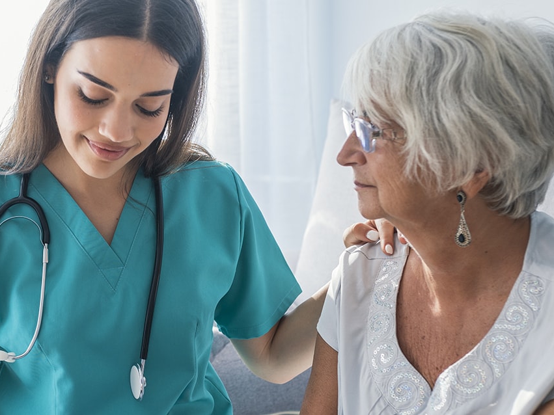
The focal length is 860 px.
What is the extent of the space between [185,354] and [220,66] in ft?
4.50

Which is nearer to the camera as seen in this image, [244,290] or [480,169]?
[480,169]

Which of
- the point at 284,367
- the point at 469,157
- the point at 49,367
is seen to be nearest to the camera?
the point at 469,157

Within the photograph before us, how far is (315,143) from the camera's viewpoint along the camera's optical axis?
275 cm

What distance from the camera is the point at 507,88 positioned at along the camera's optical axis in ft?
3.22

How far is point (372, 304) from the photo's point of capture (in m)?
1.23

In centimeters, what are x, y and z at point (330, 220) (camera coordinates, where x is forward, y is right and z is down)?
(194, 12, 3)

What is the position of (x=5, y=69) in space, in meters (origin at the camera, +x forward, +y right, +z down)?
(2.11, -0.68, -0.35)

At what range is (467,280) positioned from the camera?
1.14m

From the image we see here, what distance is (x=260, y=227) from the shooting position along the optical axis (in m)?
1.41

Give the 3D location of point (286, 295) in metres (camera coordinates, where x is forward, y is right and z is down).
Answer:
(1.43, 0.01, 0.14)

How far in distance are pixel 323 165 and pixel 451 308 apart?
3.03ft

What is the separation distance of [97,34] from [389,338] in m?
0.56

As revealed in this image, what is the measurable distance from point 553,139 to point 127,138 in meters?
0.50

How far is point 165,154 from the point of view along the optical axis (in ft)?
4.24

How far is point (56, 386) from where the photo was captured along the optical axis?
1183 millimetres

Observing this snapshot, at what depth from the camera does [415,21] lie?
1047 mm

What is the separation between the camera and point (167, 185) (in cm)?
130

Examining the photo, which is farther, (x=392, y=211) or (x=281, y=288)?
(x=281, y=288)

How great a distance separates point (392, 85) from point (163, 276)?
44 centimetres

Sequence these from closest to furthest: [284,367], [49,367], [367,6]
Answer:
[49,367] < [284,367] < [367,6]

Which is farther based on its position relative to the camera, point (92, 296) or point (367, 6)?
point (367, 6)

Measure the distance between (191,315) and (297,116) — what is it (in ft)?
4.90
